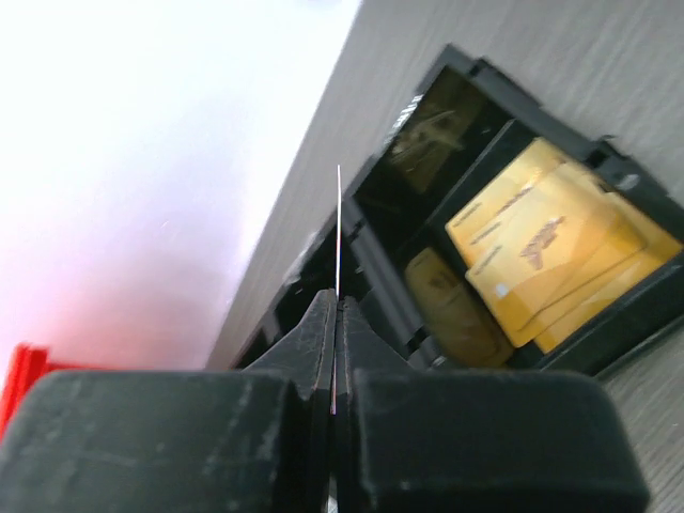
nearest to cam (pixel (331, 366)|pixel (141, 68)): pixel (331, 366)
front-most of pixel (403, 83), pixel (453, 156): pixel (453, 156)
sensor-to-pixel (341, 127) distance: 0.46 m
